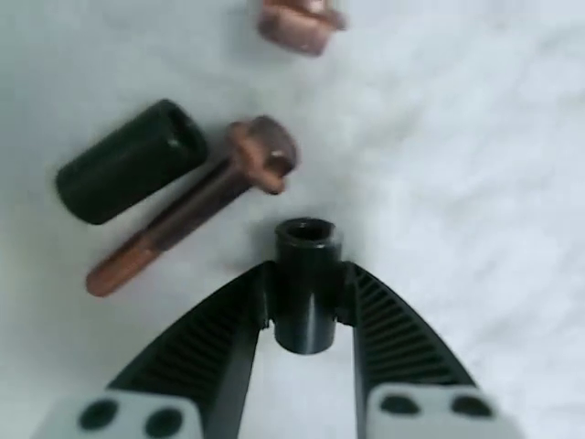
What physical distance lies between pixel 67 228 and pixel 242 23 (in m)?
0.083

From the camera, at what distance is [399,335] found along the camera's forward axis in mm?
98

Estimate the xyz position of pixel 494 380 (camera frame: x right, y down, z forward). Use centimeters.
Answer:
(6.9, 5.7, 14.8)

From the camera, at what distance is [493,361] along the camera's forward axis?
0.475 ft

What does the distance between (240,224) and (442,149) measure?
0.209 feet

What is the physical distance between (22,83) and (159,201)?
0.048m

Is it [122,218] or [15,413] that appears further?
[15,413]

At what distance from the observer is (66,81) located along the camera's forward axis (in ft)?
0.372

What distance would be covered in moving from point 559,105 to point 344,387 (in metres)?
0.116

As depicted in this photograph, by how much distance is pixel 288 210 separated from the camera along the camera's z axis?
0.127m

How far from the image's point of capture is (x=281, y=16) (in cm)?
9.0

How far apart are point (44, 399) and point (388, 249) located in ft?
0.477

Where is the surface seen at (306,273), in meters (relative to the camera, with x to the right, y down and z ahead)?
(0.002, 0.015, 0.116)

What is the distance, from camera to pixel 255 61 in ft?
0.359

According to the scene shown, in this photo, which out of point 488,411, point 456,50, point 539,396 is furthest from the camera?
point 539,396

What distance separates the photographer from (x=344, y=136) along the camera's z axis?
0.117 meters

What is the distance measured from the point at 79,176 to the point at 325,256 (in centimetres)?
7.0

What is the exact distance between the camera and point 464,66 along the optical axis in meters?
0.108

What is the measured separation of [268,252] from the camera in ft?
0.439

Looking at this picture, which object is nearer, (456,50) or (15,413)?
(456,50)

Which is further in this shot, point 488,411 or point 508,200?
point 508,200

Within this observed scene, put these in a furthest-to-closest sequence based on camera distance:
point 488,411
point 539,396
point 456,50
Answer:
point 539,396
point 456,50
point 488,411

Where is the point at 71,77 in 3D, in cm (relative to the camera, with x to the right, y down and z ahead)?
(-6.2, -3.9, 11.3)
